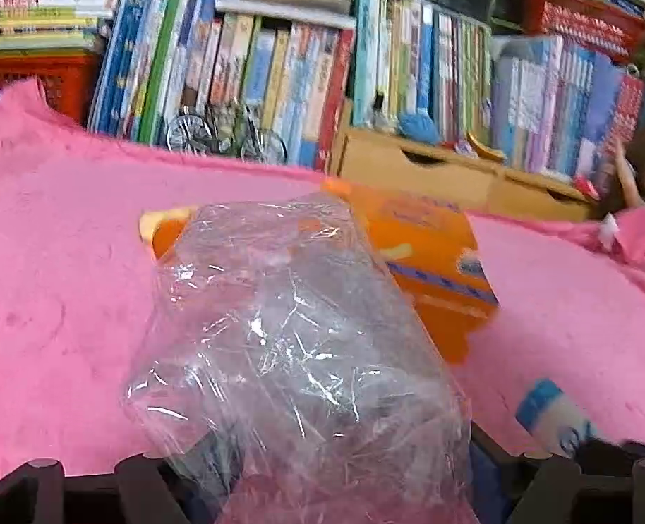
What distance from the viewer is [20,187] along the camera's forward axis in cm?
47.3

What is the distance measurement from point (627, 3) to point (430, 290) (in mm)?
773

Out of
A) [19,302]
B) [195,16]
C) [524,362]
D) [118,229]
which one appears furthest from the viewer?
[195,16]

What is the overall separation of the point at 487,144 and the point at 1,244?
2.342ft

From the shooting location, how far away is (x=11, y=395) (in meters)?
0.217

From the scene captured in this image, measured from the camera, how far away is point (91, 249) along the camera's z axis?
380mm

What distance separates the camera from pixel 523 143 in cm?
77.4

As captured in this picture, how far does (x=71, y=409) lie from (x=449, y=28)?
0.759 m

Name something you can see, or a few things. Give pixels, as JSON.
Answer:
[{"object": "wrapper", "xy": [555, 417]}, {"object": "crumpled clear plastic bag", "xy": [298, 367]}]

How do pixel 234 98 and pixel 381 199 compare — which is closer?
pixel 381 199

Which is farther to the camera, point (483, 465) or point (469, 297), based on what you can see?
point (469, 297)

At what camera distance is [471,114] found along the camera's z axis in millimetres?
806

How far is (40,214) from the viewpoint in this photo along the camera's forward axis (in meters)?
0.422

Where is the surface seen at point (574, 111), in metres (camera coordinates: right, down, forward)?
(0.411, -0.257, 0.779)

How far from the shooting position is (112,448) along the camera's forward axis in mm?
206

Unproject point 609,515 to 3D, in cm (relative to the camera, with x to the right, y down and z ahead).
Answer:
(5.2, 4.5, 7.7)

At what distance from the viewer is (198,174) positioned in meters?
0.639

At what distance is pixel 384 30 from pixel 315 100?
0.155m
